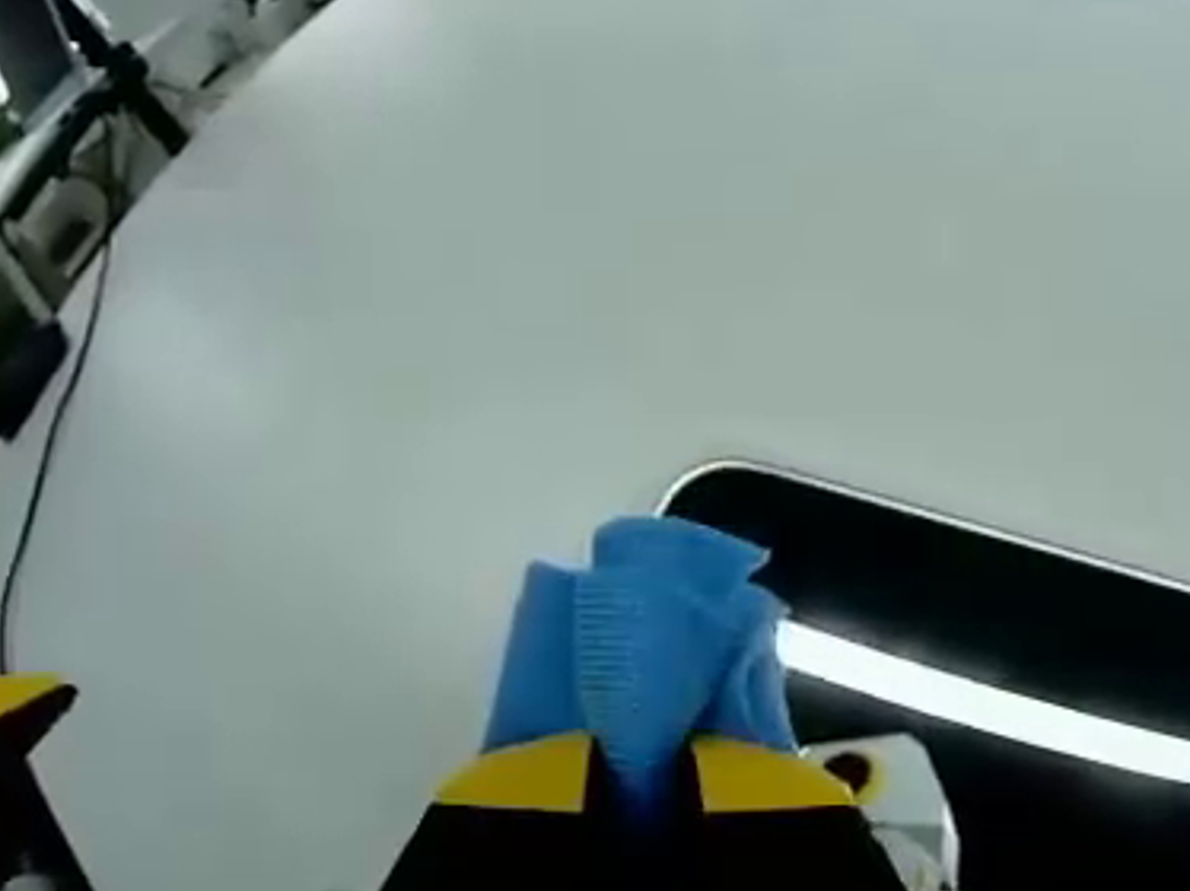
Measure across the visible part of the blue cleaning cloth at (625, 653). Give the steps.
Actual size: about 5.1 cm
Edges: (514, 626), (783, 693)
Size in pixels = sqrt((783 - 514)^2 + (693 - 626)^2) = 277 px
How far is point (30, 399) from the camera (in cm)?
35.0
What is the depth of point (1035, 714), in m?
0.10
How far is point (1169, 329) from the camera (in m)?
0.13
